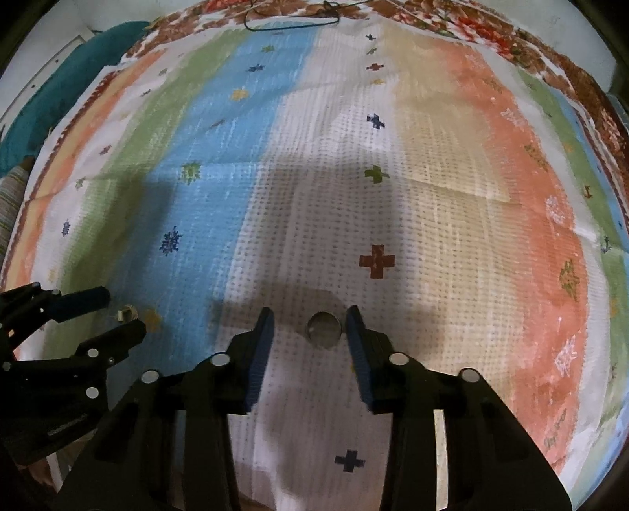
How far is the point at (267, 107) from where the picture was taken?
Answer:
0.184 m
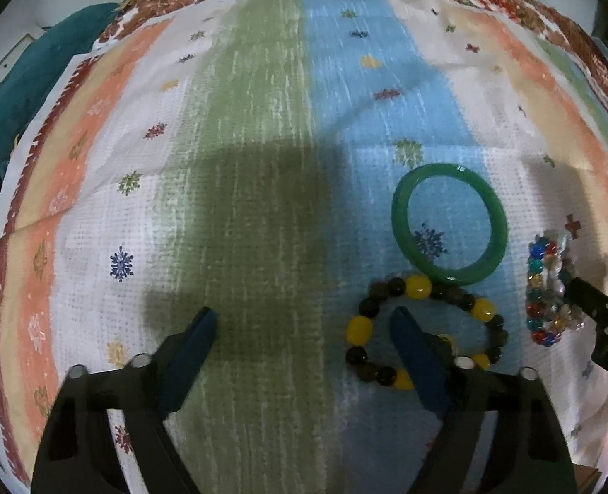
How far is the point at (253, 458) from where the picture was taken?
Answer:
0.095 m
